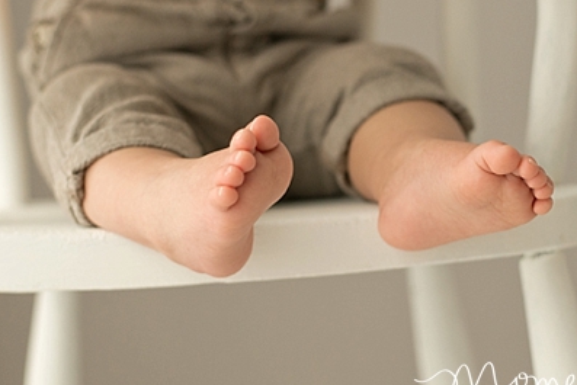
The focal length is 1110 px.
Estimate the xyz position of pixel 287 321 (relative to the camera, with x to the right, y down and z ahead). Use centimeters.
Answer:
(0, 14, 124)

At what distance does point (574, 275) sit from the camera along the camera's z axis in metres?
1.23

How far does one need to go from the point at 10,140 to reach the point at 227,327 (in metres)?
0.45

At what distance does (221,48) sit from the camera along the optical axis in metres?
0.80

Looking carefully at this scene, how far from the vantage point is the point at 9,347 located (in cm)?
121

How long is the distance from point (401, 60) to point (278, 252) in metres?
0.20

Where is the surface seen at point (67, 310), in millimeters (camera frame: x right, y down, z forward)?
(-168, 90, 861)

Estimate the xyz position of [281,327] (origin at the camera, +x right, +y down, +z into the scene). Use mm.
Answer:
(-8, 150, 1240)

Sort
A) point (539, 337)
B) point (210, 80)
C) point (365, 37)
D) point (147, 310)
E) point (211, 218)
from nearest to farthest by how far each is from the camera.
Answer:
point (211, 218) → point (539, 337) → point (210, 80) → point (365, 37) → point (147, 310)

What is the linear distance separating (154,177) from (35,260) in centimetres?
7

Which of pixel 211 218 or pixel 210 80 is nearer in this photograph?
pixel 211 218

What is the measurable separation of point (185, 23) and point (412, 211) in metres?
0.32

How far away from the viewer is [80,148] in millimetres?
610

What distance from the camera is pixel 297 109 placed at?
723 mm

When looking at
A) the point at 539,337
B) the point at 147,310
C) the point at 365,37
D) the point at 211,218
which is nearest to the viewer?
the point at 211,218

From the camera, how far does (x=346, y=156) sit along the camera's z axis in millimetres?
662

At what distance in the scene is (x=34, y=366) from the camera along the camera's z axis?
0.87 meters

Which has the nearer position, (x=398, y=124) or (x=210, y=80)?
(x=398, y=124)

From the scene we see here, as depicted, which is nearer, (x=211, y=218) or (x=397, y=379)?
(x=211, y=218)

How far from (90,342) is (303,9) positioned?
1.80 feet

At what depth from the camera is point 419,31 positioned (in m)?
1.24

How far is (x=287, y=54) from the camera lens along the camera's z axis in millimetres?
789

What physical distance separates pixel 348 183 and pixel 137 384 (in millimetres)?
633
